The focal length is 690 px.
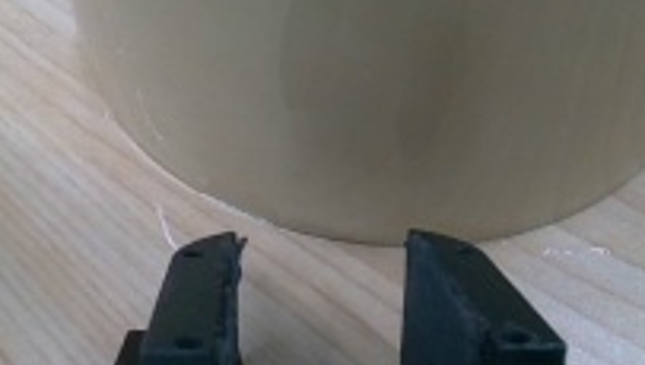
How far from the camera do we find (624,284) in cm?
12.2

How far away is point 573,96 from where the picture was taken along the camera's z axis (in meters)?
0.101

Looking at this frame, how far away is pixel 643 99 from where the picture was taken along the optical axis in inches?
4.32

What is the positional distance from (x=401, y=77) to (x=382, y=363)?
0.150 ft

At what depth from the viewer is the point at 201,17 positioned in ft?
0.316

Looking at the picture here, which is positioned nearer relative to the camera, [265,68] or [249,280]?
[265,68]

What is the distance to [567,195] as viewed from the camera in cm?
12.2

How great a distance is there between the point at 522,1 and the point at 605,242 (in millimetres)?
59

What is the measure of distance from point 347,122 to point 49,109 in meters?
0.070

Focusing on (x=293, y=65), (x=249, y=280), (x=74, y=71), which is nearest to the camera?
(x=293, y=65)

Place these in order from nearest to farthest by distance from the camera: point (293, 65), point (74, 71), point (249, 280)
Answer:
point (293, 65) → point (249, 280) → point (74, 71)

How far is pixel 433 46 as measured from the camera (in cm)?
9.0

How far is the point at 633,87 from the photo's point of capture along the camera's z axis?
0.105m

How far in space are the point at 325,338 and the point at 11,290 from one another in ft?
0.178

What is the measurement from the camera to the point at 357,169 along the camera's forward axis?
0.356 ft

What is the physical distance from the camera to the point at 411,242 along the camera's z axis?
0.096 m

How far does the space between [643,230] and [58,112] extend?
4.49 inches

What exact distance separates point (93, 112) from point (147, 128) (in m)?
0.019

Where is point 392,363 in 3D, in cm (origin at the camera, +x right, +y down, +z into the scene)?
(1.1, 2.9, 11.0)

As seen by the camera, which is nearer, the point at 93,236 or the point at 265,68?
the point at 265,68

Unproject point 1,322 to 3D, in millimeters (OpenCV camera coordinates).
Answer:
(-54, 23, 110)

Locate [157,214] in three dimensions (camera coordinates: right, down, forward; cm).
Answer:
(-3.0, 0.6, 12.4)
